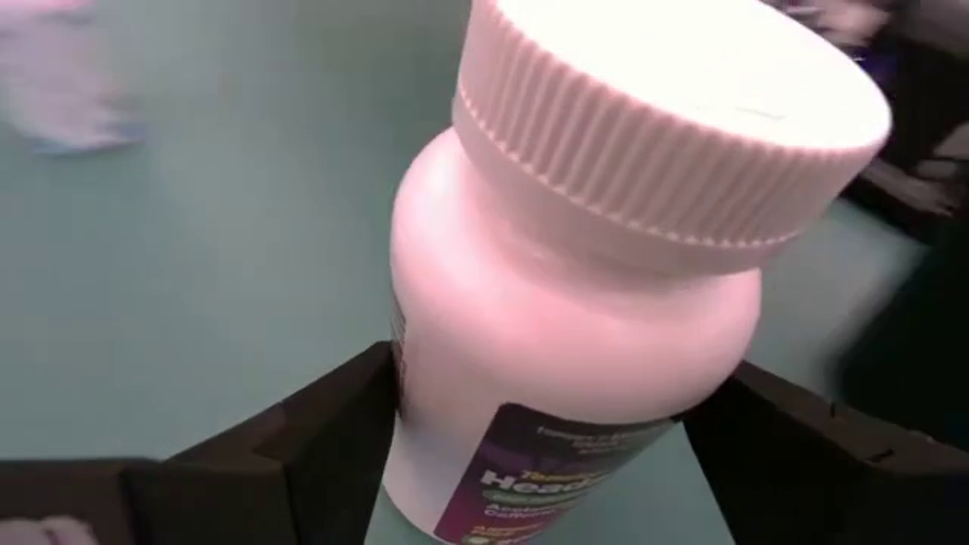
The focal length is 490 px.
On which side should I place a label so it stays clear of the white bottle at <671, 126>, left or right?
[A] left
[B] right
[A] left
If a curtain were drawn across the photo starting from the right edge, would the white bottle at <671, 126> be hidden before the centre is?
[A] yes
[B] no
[A] yes
